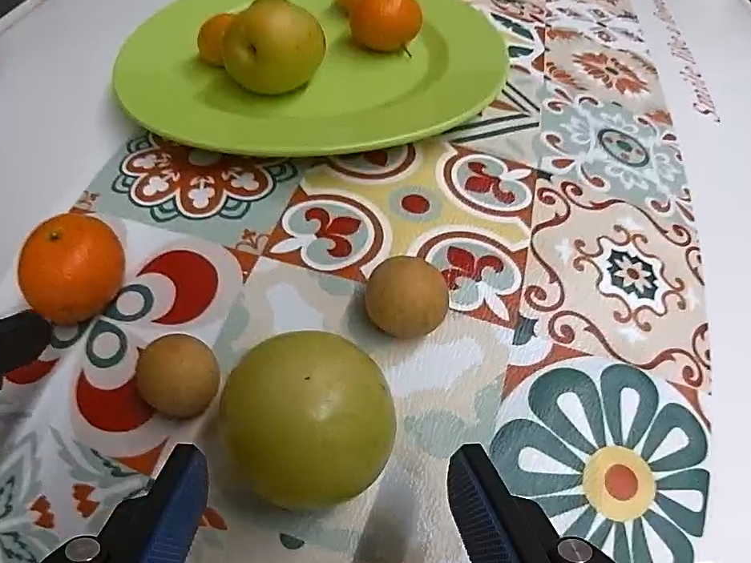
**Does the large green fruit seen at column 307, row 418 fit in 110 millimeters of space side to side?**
Yes.

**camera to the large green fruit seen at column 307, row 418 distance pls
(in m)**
0.113

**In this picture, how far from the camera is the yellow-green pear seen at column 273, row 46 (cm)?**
19.8

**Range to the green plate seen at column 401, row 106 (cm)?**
21.2

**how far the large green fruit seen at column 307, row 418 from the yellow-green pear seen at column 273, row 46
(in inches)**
6.7

